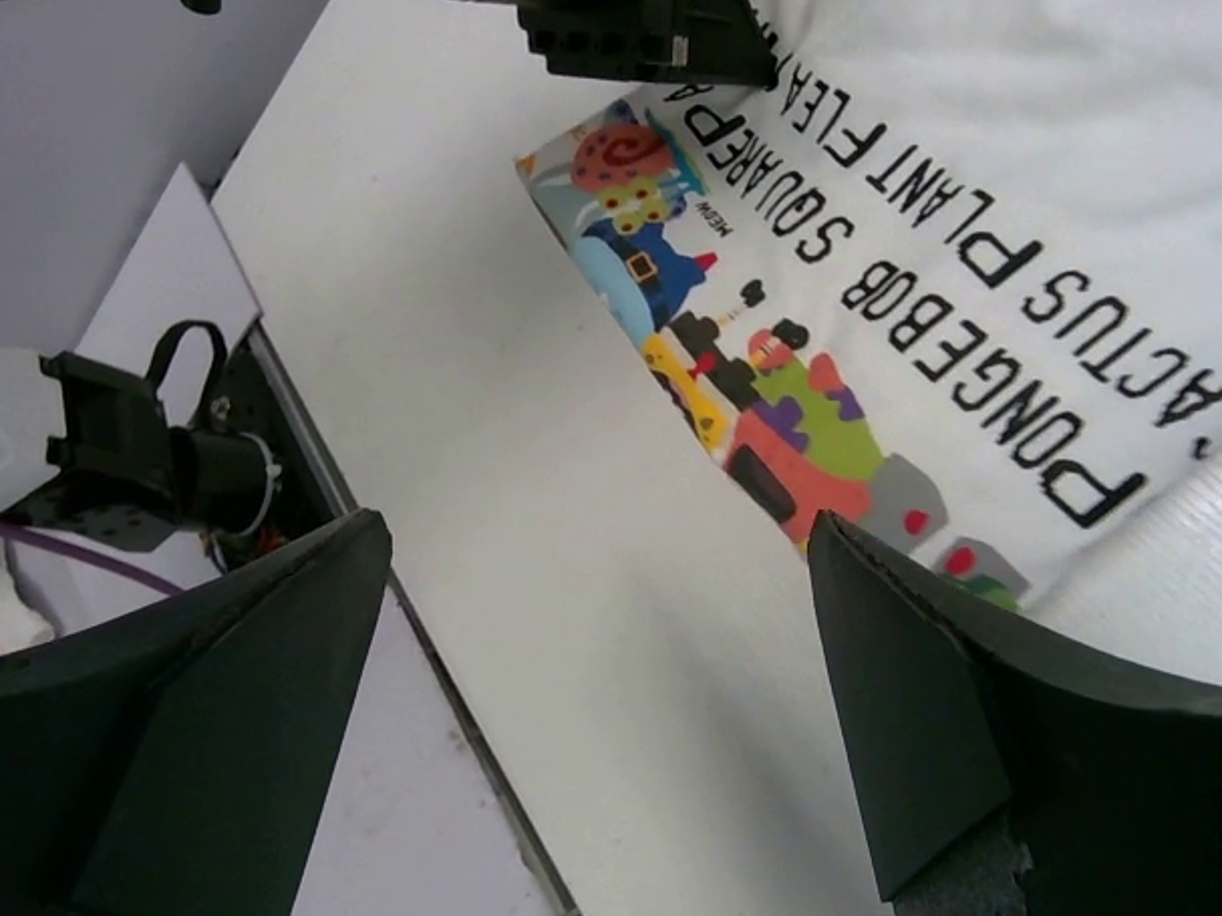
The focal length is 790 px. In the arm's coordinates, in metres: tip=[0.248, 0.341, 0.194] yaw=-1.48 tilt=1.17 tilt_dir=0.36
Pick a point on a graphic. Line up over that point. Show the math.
Graphic: pixel (792, 381)
Going straight down, the gripper lands at: (868, 571)
Error right in the image ≈ -0.025 m
Error up in the image ≈ 0.077 m
Image right, in the arm's axes = (cos(yaw), sin(yaw)) = (cos(-1.48), sin(-1.48)) = (0.091, -0.996)
Image up, in the arm's axes = (-sin(yaw), cos(yaw)) = (0.996, 0.091)
Move = error right × image right + error up × image up = -0.025 × (0.091, -0.996) + 0.077 × (0.996, 0.091) = (0.074, 0.032) m
New position = tip + move = (0.248, 0.341) + (0.074, 0.032) = (0.322, 0.373) m
Distance to move = √(0.074² + 0.032²) = 0.081 m
Lined up before moving (within 0.02 m)? 0.081 ≥ 0.02, so no
